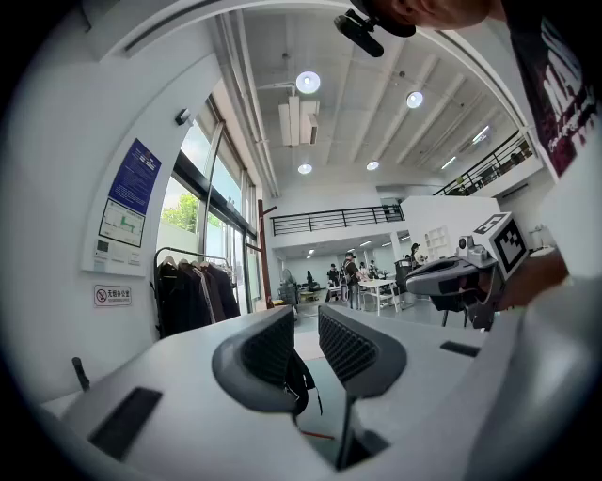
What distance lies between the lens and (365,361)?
0.170 ft

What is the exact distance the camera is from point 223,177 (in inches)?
104.47

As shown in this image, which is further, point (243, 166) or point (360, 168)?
point (360, 168)

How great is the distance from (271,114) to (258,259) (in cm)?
430.2

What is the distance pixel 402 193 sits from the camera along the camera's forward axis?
5872 mm

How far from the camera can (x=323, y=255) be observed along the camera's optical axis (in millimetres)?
6174

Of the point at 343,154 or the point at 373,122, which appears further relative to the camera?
the point at 343,154

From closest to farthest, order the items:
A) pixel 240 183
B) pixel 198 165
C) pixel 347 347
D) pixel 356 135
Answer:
pixel 347 347 < pixel 198 165 < pixel 240 183 < pixel 356 135

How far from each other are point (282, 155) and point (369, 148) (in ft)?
12.01

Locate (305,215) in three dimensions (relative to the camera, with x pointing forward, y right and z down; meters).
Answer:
(5.686, 0.119, -0.935)

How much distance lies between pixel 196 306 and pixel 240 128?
11.668 feet

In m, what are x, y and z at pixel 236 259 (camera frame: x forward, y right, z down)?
(2.811, -1.383, 0.448)

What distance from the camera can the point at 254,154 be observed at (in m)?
3.64

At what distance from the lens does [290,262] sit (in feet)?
19.88

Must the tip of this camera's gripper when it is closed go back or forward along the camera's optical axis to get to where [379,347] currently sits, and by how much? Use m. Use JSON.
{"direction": "back", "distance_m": 0.063}

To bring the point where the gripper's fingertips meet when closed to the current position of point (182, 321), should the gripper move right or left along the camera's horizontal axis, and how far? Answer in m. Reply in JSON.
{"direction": "left", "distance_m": 0.782}

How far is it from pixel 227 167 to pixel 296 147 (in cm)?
293.0

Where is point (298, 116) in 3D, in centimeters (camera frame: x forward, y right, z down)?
(313.7, -9.8, -329.6)

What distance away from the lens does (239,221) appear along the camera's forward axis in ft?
10.03

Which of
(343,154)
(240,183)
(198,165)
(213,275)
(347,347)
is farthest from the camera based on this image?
(343,154)

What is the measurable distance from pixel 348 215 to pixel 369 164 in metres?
2.29

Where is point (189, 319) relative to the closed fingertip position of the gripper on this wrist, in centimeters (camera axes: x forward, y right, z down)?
(59.1, -73.9, 47.6)

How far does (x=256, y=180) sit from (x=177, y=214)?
146.94 inches

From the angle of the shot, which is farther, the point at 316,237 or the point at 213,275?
the point at 316,237

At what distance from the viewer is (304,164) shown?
4.79m

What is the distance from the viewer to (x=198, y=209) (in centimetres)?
174.1

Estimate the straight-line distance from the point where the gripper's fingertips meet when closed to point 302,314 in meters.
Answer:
4.36
